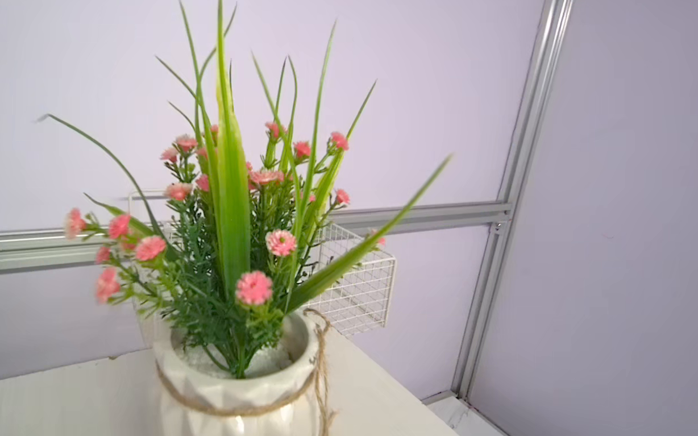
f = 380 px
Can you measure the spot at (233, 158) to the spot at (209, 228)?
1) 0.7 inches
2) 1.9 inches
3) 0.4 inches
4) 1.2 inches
4
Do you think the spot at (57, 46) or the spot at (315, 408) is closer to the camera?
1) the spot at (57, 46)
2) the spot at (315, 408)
2
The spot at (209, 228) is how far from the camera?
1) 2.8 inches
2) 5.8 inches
2
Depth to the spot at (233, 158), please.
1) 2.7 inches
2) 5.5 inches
2
